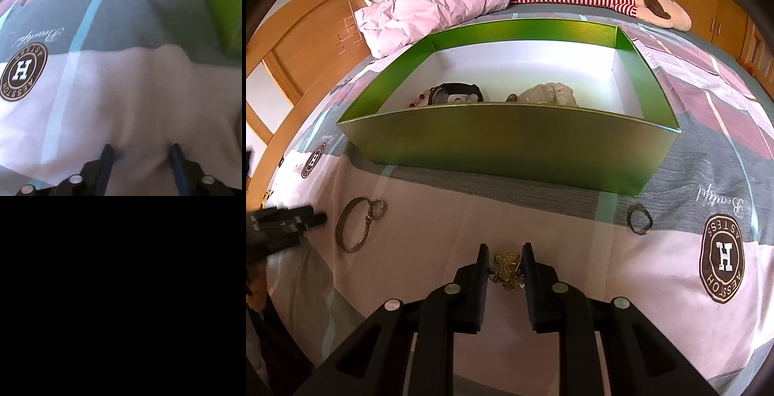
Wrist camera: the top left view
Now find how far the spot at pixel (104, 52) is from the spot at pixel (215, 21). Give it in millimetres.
Approximately 130 millimetres.
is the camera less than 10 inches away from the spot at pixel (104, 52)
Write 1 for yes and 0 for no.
1
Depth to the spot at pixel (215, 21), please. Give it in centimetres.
Approximately 15.5 centimetres.
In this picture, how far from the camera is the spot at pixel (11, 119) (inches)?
Approximately 6.1 inches.
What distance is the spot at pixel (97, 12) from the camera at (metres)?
Approximately 0.193 metres.
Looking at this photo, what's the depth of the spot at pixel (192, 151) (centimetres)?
Approximately 11.1 centimetres.
